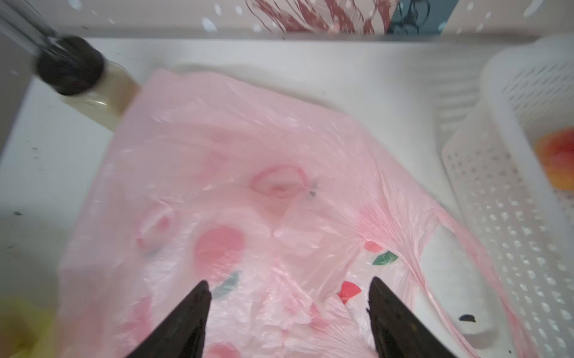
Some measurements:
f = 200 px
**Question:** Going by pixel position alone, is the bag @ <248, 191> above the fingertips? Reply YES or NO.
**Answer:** YES.

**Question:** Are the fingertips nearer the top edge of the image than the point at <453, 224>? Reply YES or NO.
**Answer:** NO.

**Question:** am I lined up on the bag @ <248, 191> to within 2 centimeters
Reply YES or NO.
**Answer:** NO.

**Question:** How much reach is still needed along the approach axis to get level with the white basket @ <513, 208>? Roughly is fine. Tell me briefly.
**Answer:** 7 centimeters.

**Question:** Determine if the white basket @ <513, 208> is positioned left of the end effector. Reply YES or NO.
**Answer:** NO.

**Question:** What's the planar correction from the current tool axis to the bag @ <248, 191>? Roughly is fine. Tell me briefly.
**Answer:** Move 4 centimeters to the left and 3 centimeters down.

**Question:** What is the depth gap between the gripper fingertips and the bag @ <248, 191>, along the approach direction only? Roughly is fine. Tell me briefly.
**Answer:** Something like 14 centimeters.

